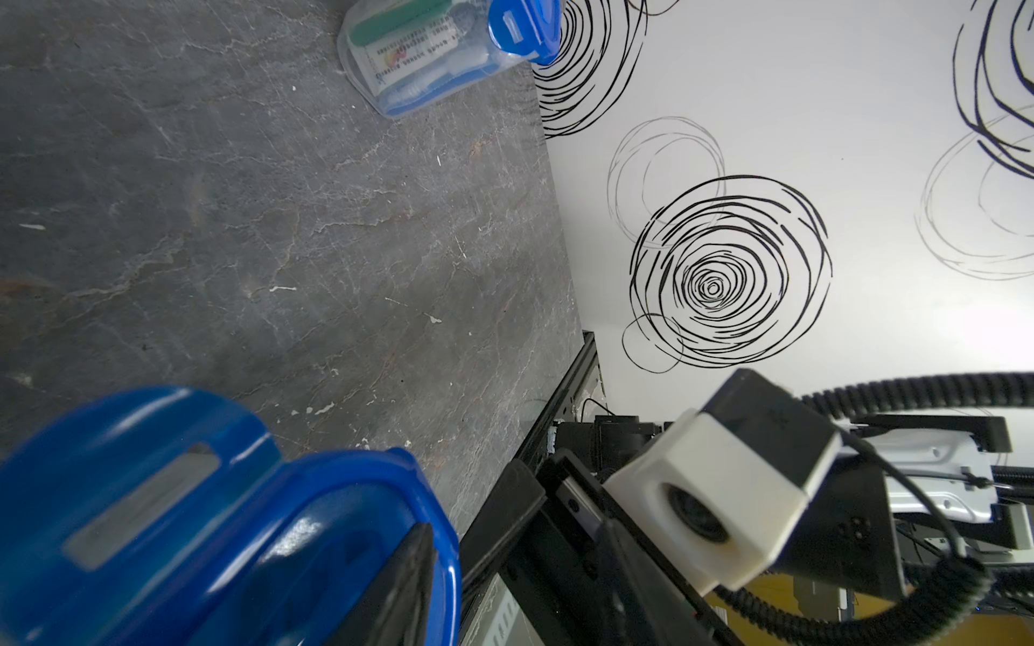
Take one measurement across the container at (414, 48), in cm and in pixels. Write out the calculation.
True span ≈ 15.6 cm
Edge pixels: (340, 58), (554, 58)
Span in the image = 554 − 340 = 214 px
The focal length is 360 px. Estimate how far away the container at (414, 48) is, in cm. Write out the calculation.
Distance = focal length × true span ÷ span in the image = 360 × 15.6 ÷ 214 = 26.2 cm
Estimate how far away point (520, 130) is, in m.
0.539
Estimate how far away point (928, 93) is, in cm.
47.6
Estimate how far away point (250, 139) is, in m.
0.205
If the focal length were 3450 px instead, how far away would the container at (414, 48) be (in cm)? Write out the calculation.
Distance = focal length × true span ÷ span in the image = 3450 × 15.6 ÷ 214 = 251.5 cm
